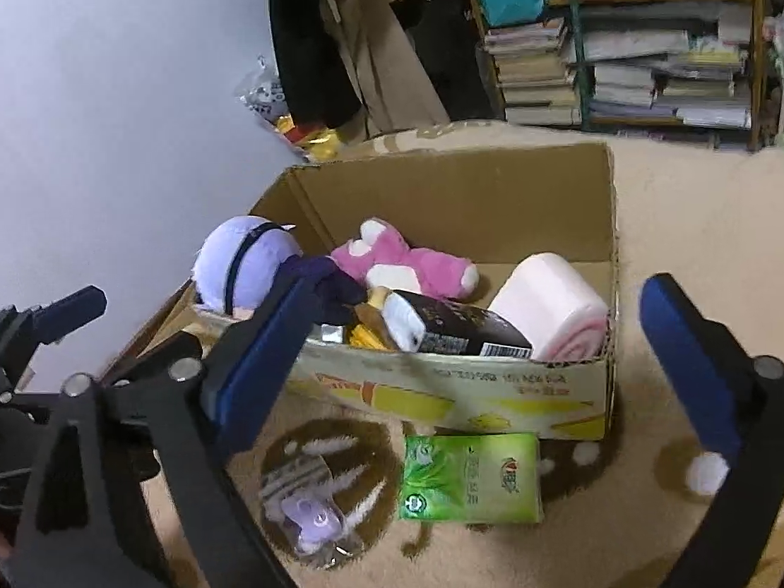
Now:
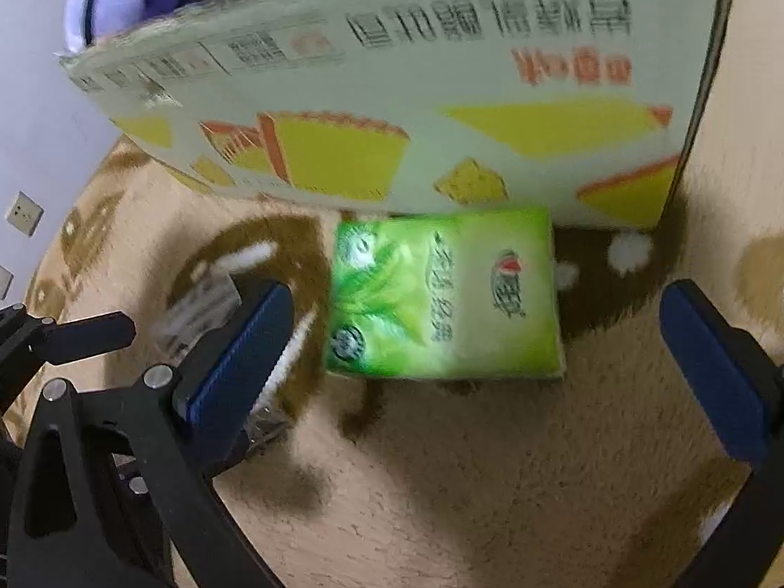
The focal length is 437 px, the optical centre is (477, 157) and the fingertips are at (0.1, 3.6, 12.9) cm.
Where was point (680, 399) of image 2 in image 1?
[613, 535]
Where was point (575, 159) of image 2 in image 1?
[548, 415]
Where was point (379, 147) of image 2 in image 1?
[437, 404]
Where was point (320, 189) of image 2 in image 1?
[391, 411]
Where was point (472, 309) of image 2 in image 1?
[489, 488]
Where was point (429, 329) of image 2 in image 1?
[465, 497]
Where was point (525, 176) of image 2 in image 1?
[521, 419]
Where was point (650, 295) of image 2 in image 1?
[596, 479]
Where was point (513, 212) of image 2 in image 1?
[513, 435]
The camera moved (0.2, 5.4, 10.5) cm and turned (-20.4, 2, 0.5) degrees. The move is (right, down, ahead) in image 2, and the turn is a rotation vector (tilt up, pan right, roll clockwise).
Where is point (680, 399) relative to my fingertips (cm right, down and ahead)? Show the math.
In image 1: (613, 535)
Lens distortion: too large to triangulate
Depth ≈ 11.3 cm
Right of the camera ≈ 6.5 cm
Down from the camera ≈ 7.7 cm
From the fingertips = (right, down, depth) - fingertips = (6.5, 7.7, 11.3) - (0.1, 3.6, 12.9) = (6.4, 4.1, -1.6) cm
Between the fingers? no
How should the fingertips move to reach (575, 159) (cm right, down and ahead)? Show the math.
In image 1: (548, 415)
Lens distortion: too large to triangulate
Depth ≈ 11.6 cm
Right of the camera = (x - centre x) * depth / focal length = (575 - 477) * 11.6 / 437 = 2.6 cm
Down from the camera = (y - centre y) * depth / focal length = (159 - 157) * 11.6 / 437 = 0.1 cm
From the fingertips = (right, down, depth) - fingertips = (2.6, 0.1, 11.6) - (0.1, 3.6, 12.9) = (2.5, -3.5, -1.3) cm
Between the fingers? no
